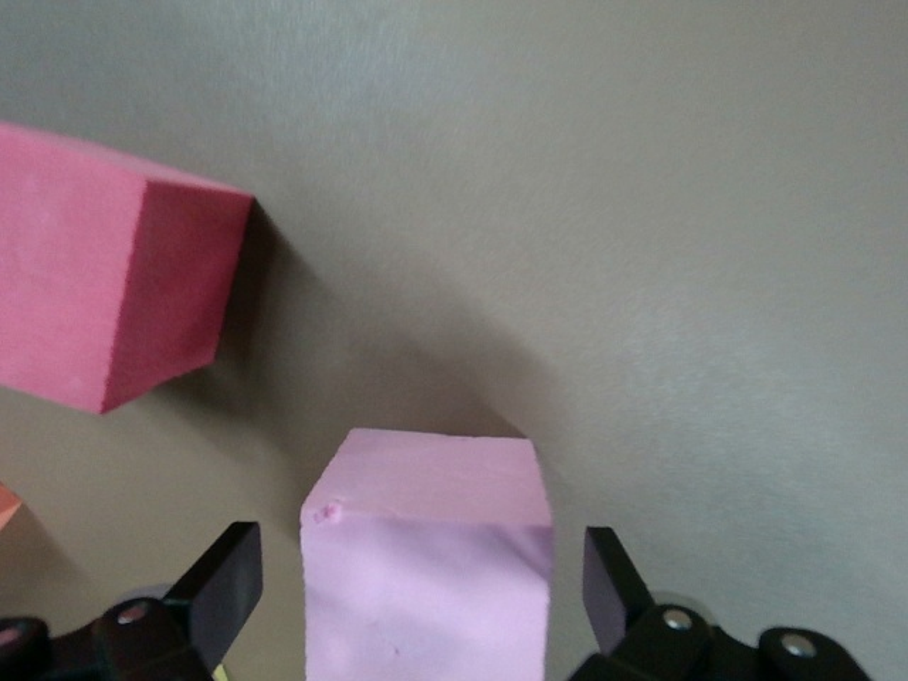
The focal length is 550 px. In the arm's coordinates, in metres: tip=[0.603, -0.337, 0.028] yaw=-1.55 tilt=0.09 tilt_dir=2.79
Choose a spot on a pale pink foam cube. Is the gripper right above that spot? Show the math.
Pale pink foam cube: at (429, 562)
Going straight down, the gripper lands at: (423, 554)
Error right in the picture ~ 0.005 m
Error up in the picture ~ 0.020 m
Picture right, in the arm's axes = (cos(yaw), sin(yaw)) = (cos(-1.55), sin(-1.55)) = (0.021, -1.000)
Picture up, in the arm's axes = (-sin(yaw), cos(yaw)) = (1.000, 0.021)
Move = error right * picture right + error up * picture up = 0.005 * (0.021, -1.000) + 0.020 * (1.000, 0.021) = (0.020, -0.005) m
Goal = tip + move = (0.603, -0.337) + (0.020, -0.005) = (0.623, -0.342) m
Distance to move = sqrt(0.020**2 + (-0.005)**2) = 0.021 m
Lined up (within 0.02 m)? 0.021 >= 0.02, so no
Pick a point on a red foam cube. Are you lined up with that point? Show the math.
Red foam cube: at (105, 277)
Going straight down, the gripper lands at: (423, 554)
Error right in the picture ~ -0.069 m
Error up in the picture ~ 0.084 m
Picture right, in the arm's axes = (cos(yaw), sin(yaw)) = (cos(-1.55), sin(-1.55)) = (0.021, -1.000)
Picture up, in the arm's axes = (-sin(yaw), cos(yaw)) = (1.000, 0.021)
Move = error right * picture right + error up * picture up = -0.069 * (0.021, -1.000) + 0.084 * (1.000, 0.021) = (0.083, 0.071) m
Goal = tip + move = (0.603, -0.337) + (0.083, 0.071) = (0.686, -0.266) m
Distance to move = sqrt(0.083**2 + 0.071**2) = 0.109 m
Lined up (within 0.02 m)? 0.109 >= 0.02, so no
